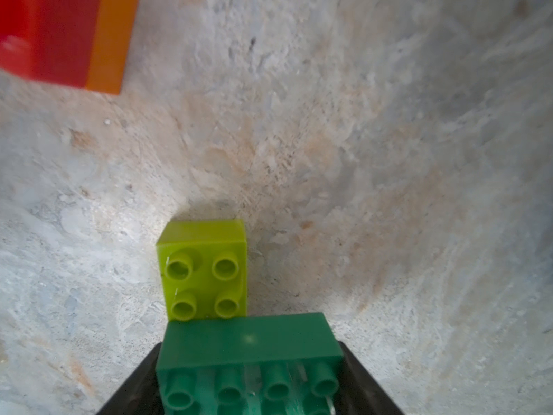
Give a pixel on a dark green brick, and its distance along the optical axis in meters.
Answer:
(249, 345), 0.077 meters

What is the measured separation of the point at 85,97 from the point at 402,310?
0.170 meters

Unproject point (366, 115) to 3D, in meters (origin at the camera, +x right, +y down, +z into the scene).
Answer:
(0.034, -0.032, 0.097)

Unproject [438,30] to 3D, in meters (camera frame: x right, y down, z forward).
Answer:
(0.055, -0.056, 0.092)

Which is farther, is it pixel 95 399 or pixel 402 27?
pixel 95 399

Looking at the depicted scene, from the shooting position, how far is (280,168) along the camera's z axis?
0.097 meters

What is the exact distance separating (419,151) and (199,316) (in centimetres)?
10.7

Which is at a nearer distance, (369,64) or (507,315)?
(369,64)

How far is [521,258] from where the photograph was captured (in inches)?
5.18

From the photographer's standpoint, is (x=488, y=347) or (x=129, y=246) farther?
(x=488, y=347)

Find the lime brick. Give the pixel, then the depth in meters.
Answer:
(204, 265), 0.079 meters

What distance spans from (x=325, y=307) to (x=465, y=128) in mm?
93

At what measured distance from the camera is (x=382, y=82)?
94 mm

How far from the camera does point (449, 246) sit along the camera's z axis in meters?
0.123

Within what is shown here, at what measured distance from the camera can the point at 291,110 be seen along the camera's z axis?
0.091m

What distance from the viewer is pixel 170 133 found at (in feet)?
0.280

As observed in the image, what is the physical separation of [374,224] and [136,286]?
11.4cm

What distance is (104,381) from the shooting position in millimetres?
117

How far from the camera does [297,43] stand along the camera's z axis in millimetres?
85
